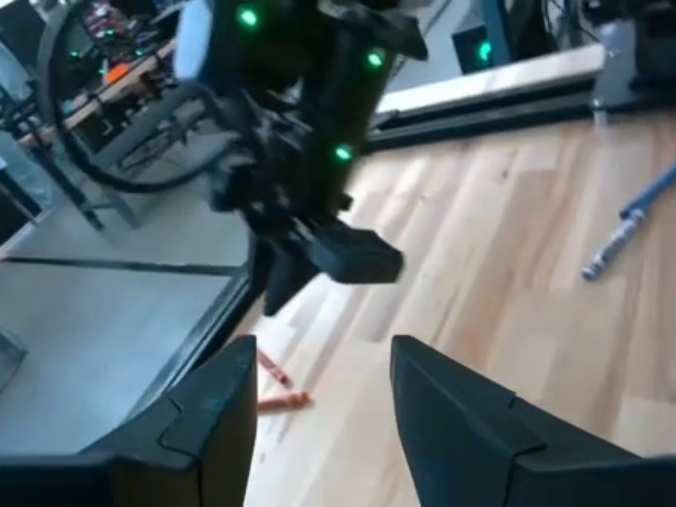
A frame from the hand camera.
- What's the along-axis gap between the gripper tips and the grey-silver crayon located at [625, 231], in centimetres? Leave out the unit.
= 28.1
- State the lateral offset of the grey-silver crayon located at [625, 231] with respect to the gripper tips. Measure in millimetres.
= right: 261
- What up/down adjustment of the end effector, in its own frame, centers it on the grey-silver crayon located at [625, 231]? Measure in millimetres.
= down: 44
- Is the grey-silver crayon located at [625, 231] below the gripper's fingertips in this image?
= no
